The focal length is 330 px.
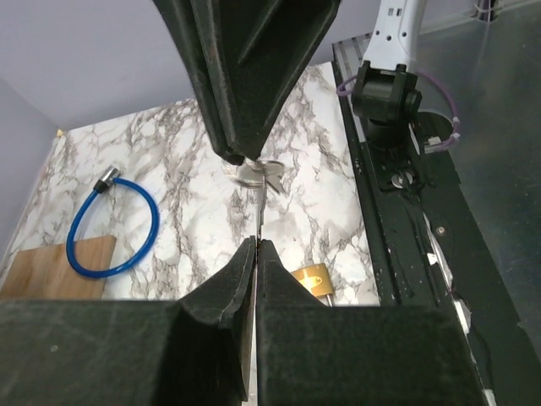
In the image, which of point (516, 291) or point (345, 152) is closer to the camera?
point (516, 291)

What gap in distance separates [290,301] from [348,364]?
0.052 metres

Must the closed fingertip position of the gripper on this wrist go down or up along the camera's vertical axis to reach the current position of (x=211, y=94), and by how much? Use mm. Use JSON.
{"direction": "up", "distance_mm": 64}

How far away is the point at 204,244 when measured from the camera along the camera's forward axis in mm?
553

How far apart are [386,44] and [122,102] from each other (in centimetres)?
66.8

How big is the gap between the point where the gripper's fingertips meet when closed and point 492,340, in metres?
0.365

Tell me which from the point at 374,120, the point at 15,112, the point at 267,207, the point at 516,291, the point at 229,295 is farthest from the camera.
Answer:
the point at 15,112

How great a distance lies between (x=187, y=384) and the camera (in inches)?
1.73

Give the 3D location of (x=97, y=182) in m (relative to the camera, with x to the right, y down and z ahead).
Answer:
(-0.359, -0.051, 0.675)

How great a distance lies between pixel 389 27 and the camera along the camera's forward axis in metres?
0.415

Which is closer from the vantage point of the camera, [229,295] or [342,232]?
[229,295]

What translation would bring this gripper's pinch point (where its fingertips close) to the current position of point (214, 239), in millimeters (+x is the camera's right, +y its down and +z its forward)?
(-91, 36, 402)

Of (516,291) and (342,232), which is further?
(342,232)

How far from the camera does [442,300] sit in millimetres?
411

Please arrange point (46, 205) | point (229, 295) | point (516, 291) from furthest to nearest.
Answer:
1. point (46, 205)
2. point (516, 291)
3. point (229, 295)

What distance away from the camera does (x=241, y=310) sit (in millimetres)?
78

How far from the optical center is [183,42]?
135 millimetres

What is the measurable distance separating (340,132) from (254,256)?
0.520 meters

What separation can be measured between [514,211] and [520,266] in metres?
0.080

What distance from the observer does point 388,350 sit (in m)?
0.031

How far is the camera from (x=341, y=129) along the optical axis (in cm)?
60.3

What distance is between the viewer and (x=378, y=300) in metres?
0.431

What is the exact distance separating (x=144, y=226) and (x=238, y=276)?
0.557m

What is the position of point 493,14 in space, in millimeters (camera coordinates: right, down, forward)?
(433, -377, 643)

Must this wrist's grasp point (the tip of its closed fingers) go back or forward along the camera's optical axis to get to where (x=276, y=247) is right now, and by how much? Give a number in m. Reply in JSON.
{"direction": "forward", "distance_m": 0.364}

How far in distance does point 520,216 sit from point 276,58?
0.448 meters

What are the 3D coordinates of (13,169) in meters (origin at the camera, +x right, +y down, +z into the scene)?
(-0.587, -0.085, 0.742)
